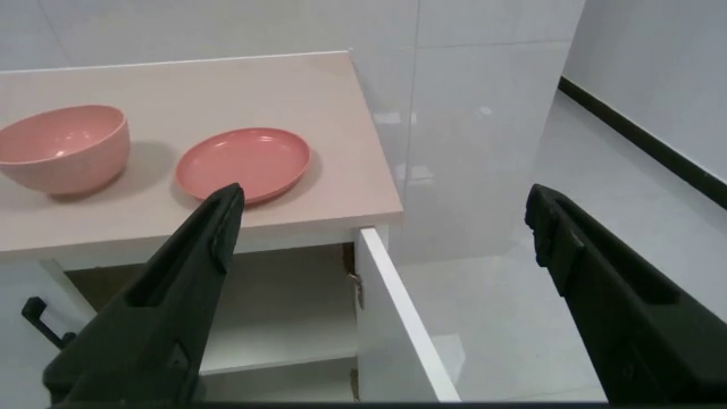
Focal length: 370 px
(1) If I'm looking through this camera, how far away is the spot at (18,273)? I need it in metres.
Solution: About 0.422 metres
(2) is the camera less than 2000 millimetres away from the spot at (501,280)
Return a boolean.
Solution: True
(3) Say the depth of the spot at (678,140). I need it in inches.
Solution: About 58.8 inches
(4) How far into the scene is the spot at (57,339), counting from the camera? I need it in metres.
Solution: About 0.501 metres
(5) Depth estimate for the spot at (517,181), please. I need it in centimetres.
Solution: About 123.0 centimetres
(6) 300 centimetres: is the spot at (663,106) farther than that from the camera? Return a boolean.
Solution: False
